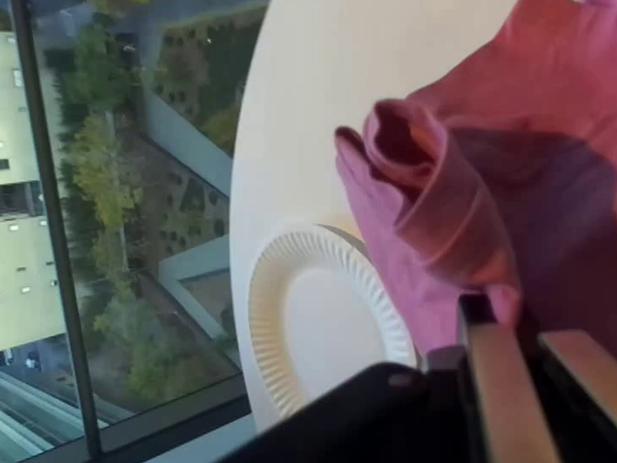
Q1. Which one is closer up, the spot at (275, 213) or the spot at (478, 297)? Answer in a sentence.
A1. The spot at (478, 297) sits closer.

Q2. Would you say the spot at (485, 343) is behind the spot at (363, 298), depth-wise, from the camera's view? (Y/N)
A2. N

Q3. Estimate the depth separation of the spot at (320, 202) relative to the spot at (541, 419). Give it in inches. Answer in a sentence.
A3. That's about 18.1 inches.

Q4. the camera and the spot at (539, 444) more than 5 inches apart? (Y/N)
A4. N

